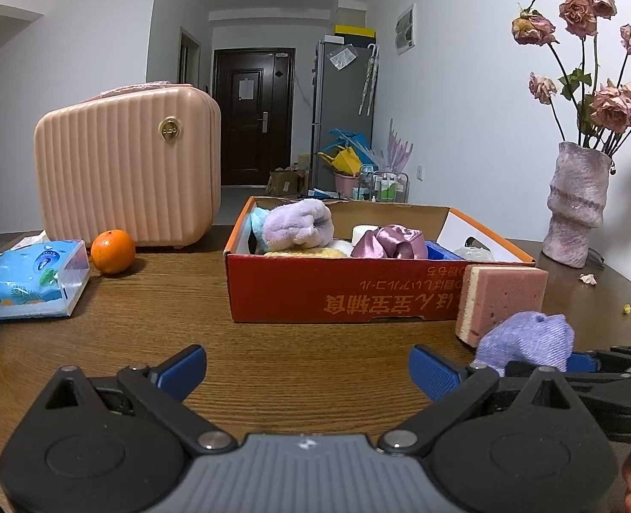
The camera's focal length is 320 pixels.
How far is the spot at column 328, row 143 beyond the spot at column 417, row 390 as seen from the camera?
1. 257.3 centimeters
2. 527.1 centimeters
3. 61.3 centimeters
4. 125.6 centimeters
1
How far is the spot at column 348, row 57 beyond the spot at column 331, row 368 as seen from the camera?
1. 226.9 centimeters
2. 374.0 centimeters
1
How far is the spot at column 471, row 55 beyond the spot at column 123, row 92 as seen from the camera?
1. 120.2 centimeters
2. 71.1 centimeters
3. 42.1 centimeters
4. 24.9 centimeters
2
